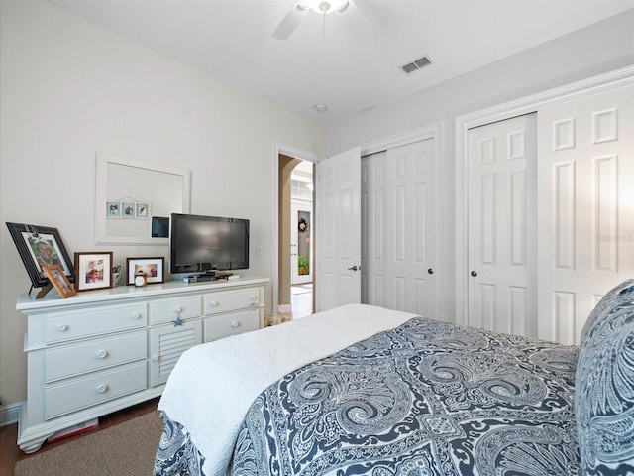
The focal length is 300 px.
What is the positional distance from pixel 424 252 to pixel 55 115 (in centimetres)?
332

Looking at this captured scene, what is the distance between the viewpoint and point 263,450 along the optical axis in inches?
32.7

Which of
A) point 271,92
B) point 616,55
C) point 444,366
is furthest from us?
point 271,92

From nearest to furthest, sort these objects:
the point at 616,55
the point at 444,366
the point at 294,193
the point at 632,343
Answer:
the point at 632,343 → the point at 444,366 → the point at 616,55 → the point at 294,193

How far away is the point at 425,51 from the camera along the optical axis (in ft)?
8.39

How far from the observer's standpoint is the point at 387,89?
318 cm

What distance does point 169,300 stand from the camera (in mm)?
2174

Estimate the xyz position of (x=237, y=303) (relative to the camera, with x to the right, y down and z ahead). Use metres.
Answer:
(-0.68, 0.57, 2.59)

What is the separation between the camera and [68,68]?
217 centimetres

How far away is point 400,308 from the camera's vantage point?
341cm

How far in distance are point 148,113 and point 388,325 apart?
2541 mm

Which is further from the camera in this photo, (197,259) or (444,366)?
(197,259)

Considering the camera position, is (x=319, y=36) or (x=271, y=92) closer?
(x=319, y=36)

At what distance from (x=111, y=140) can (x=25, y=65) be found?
613mm

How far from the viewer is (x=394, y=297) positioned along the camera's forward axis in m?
3.46

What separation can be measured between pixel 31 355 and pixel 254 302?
4.79 ft

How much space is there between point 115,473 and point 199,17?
2859 millimetres

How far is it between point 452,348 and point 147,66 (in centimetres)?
304

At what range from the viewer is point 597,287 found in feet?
7.13

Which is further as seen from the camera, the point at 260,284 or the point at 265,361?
the point at 260,284

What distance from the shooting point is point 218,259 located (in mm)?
2760

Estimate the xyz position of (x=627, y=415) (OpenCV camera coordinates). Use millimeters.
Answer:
(471, 268, 457)

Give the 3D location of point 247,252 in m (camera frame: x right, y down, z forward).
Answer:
(-0.69, 0.14, 2.99)
